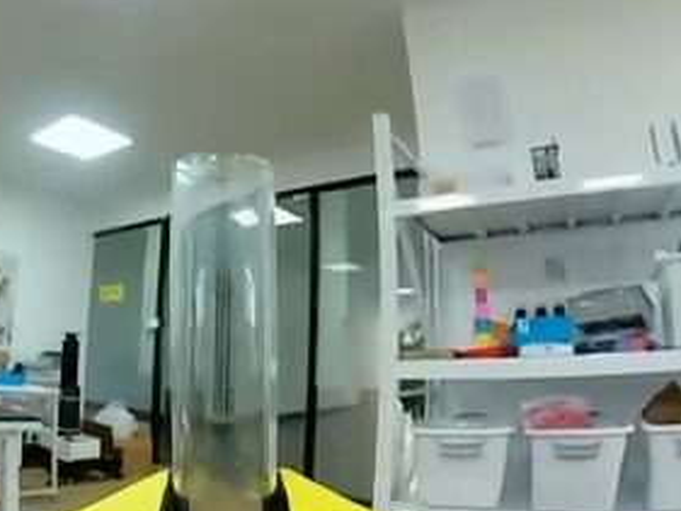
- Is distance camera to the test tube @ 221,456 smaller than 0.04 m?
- No
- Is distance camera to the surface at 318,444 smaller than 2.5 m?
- No
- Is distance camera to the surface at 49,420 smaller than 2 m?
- No
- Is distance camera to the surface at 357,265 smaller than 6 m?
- Yes
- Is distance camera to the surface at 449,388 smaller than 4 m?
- Yes
